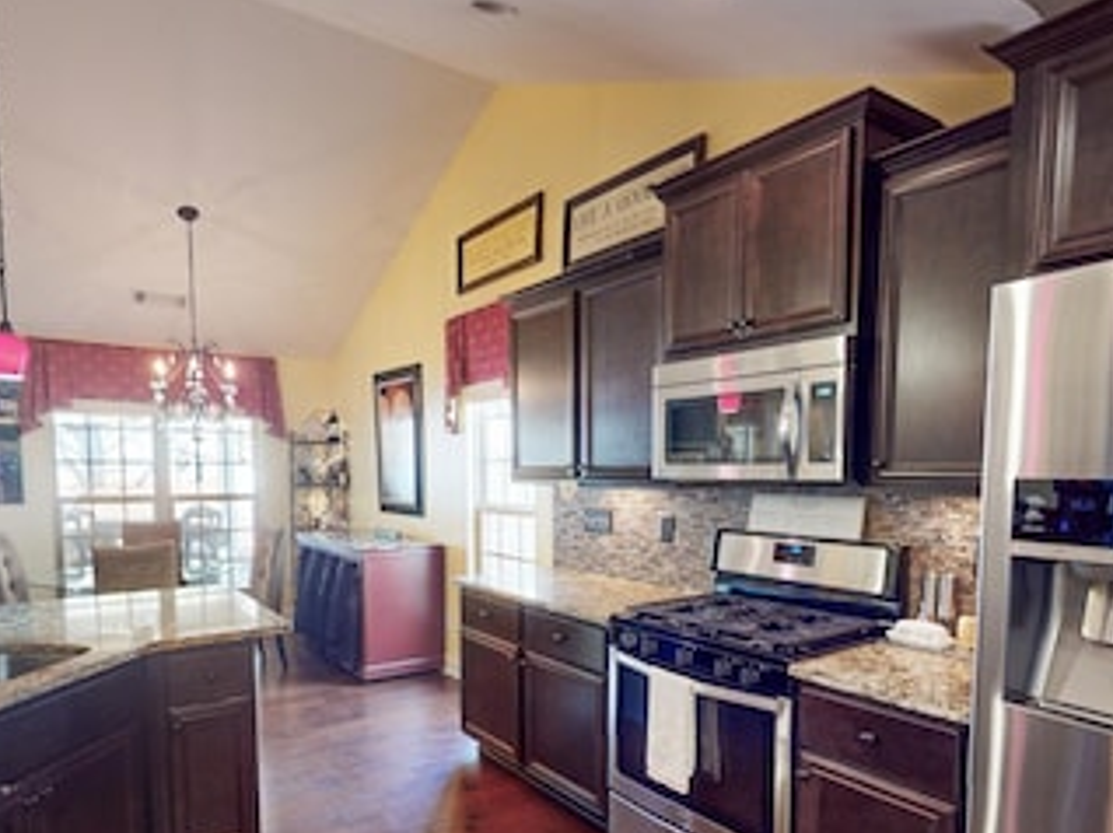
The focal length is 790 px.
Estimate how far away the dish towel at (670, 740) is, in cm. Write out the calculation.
Edge pixels: (673, 674), (669, 790)
True size ≈ 36.2 cm
Apparent size = √((673 − 669)² + (790 − 674)²) = 116 px
Distance from the camera = focal length × true size / apparent size = 790 × 36.2 / 116 = 246.5 cm
